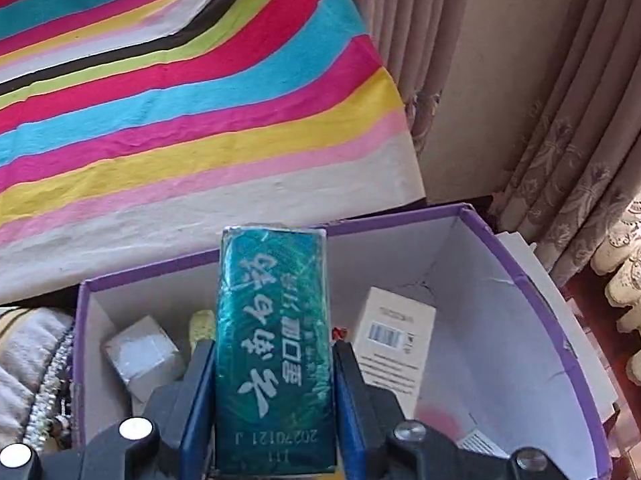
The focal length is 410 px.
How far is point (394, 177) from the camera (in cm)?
32.2
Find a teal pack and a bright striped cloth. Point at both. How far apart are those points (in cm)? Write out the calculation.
Teal pack: pixel (274, 421), depth ≈ 9.4 cm
Bright striped cloth: pixel (77, 113), depth ≈ 38.8 cm
Gap in the image plane ≈ 27.9 cm
Depth gap = 38.8 - 9.4 = 29.4 cm
Distance = √(gap in the image plane² + depth gap²) = √(27.9² + 29.4²) = 40.5 cm
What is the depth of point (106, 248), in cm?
27.8
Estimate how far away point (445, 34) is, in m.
0.595
